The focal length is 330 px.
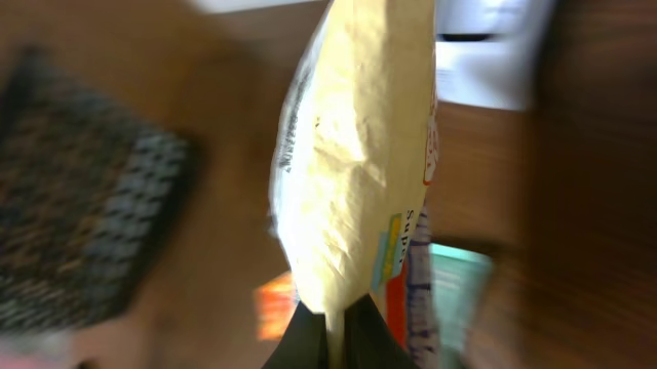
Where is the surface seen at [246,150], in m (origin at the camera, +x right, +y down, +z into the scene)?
(-0.131, -0.055, 0.557)

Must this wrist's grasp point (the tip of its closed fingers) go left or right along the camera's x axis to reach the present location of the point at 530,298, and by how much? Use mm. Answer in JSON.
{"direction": "right", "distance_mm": 145}

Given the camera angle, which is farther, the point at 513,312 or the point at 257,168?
the point at 257,168

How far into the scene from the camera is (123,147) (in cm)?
47.5

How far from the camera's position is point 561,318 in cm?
21.9

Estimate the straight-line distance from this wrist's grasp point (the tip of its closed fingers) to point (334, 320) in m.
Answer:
0.024

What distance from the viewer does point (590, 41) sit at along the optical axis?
27.5 centimetres

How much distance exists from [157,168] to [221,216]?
0.123 metres

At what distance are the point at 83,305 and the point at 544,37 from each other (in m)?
0.697

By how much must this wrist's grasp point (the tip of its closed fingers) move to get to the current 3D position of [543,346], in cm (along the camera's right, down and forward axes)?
(14.5, 7.4, 12.4)

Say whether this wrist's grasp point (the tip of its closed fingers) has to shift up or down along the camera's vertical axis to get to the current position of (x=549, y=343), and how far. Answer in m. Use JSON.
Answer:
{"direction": "down", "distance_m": 0.071}

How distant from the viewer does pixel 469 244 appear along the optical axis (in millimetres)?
274

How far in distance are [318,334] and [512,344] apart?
22.9cm

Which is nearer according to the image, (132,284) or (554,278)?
(554,278)

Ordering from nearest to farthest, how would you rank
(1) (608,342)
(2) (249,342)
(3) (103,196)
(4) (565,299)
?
(1) (608,342) < (4) (565,299) < (2) (249,342) < (3) (103,196)

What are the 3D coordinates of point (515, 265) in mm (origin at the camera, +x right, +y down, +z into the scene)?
(142, 62, 247)

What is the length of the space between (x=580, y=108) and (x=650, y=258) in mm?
120

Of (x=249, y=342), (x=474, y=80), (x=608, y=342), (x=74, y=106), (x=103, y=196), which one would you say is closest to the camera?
(x=608, y=342)

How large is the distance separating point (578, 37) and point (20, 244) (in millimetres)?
668

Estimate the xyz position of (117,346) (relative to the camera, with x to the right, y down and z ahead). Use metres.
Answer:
(-0.369, 0.291, 0.585)

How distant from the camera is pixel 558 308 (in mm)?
222

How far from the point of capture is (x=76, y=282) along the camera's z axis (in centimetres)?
49.6

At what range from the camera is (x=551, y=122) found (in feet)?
0.885

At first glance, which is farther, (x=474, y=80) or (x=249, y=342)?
(x=249, y=342)

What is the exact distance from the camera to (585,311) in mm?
213

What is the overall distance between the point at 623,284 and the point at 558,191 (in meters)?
0.072

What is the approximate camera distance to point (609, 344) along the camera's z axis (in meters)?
0.200
